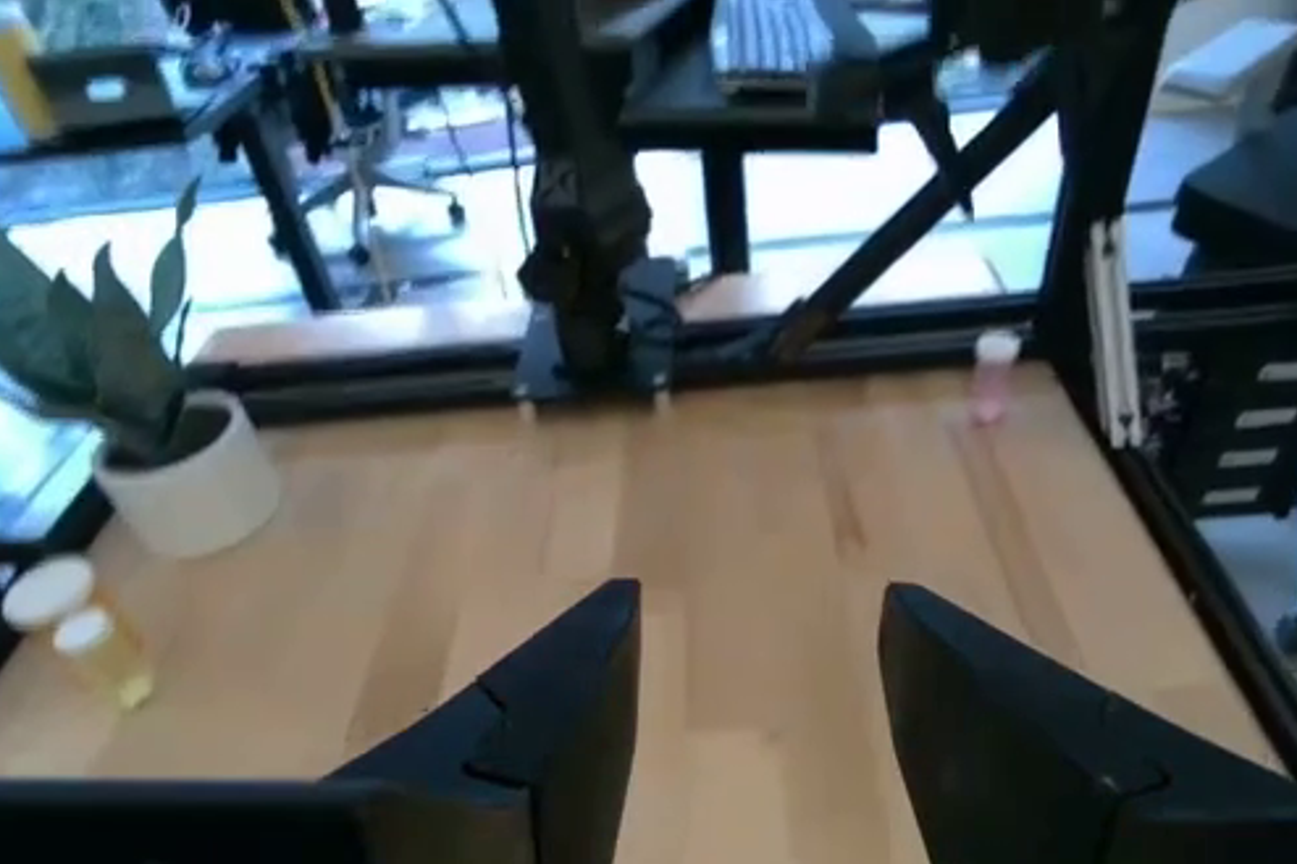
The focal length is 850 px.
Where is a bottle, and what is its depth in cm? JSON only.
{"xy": [98, 649], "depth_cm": 46.3}
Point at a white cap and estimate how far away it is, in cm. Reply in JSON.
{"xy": [53, 589], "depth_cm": 47.7}
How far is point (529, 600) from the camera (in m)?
0.527
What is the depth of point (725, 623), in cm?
49.9
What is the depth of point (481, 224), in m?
2.977
